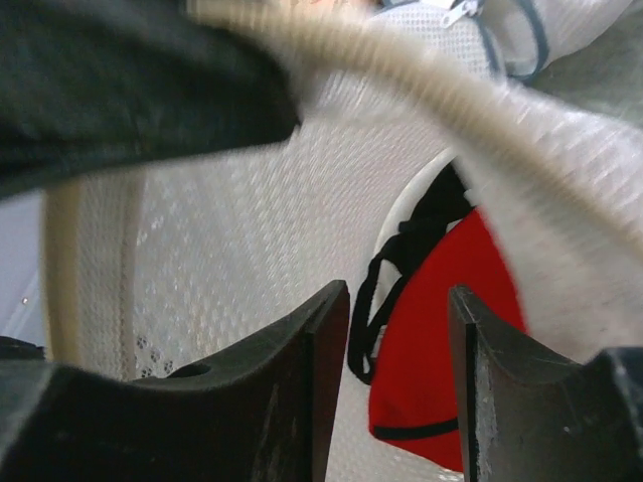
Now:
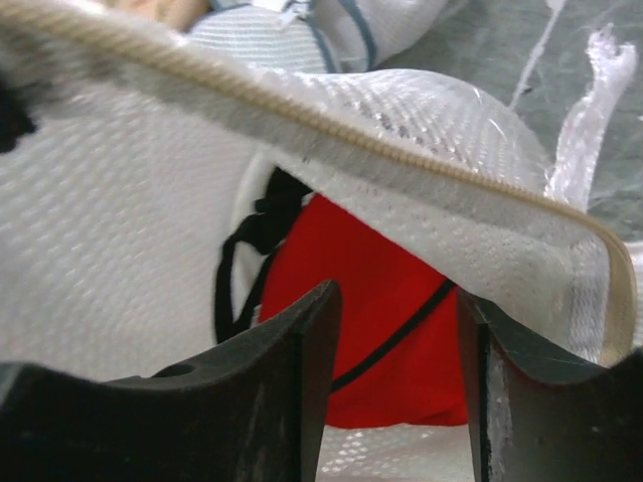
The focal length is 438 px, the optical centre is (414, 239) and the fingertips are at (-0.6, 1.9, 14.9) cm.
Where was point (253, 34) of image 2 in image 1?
[417, 32]
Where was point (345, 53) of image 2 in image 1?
[511, 53]
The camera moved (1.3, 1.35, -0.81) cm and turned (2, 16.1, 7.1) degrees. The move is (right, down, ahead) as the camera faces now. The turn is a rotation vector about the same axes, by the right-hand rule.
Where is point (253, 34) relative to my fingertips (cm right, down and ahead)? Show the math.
Match in image 1: (417, 32)
Lens distortion: small
With the camera's turn undone = (417, 32) rotated by (-2, -16.1, -7.1) degrees = (266, 50)
Disparity in y = 50 − 34 = 16 px
Pixels from centre = 50 − 239 = -189 px
Depth = (focal length × move down − pixels from centre × move ahead) ÷ disparity = (438 × 1.35 − (-189) × (-0.81)) ÷ 16 = (591.3 − 153.09) ÷ 16 = 438.21 ÷ 16 = 27.4 cm
Right of the camera = (x − centre x) × depth ÷ focal length = (253 − 414) × 27.4 ÷ 438 = -10.1 cm
Down from the camera = (y − centre y) × depth ÷ focal length = (34 − 239) × 27.4 ÷ 438 = -12.8 cm
From the fingertips = (right, down, depth) − fingertips = (-10.1, -12.8, 27.4) − (-0.6, 1.9, 14.9) = (-9.5, -14.7, 12.5) cm
Between the fingers? no
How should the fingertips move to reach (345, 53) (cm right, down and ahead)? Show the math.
Match in image 1: (511, 53)
Lens distortion: small, but the point shifts too little to triangulate reliably
Depth by eye ≈ 25.6 cm
Right of the camera = (x − centre x) × depth ÷ focal length = (345 − 414) × 25.6 ÷ 438 = -4.0 cm
Down from the camera = (y − centre y) × depth ÷ focal length = (53 − 239) × 25.6 ÷ 438 = -10.9 cm
From the fingertips = (right, down, depth) − fingertips = (-4.0, -10.9, 25.6) − (-0.6, 1.9, 14.9) = (-3.4, -12.8, 10.7) cm
Between the fingers? no
